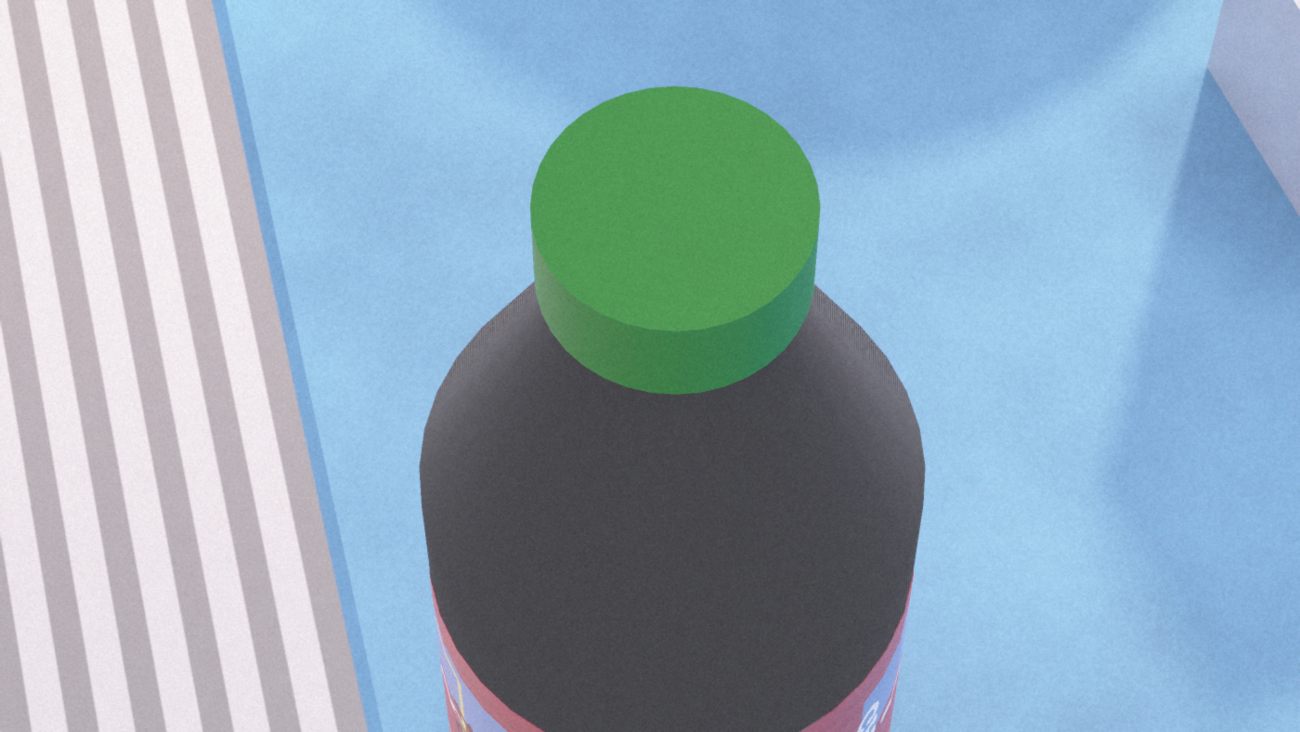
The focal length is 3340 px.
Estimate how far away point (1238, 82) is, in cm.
57.2
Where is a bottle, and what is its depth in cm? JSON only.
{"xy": [671, 452], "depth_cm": 35.9}
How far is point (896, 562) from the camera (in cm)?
38.7
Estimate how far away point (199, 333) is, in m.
1.351
